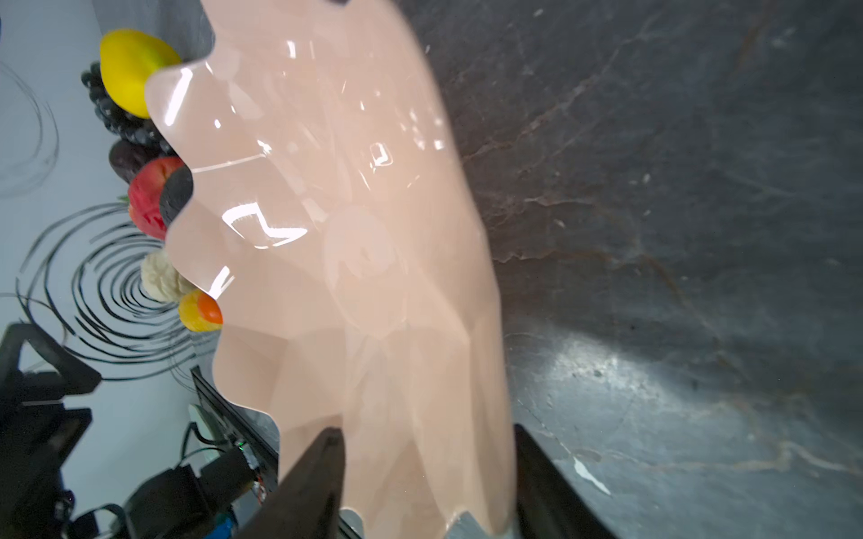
the fruit bowl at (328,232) forward distance from tips along the tool axis - 11.6 centimetres
horizontal and vertical end effector correction for the fruit bowl - left 5.5 centimetres, up 2.1 centimetres
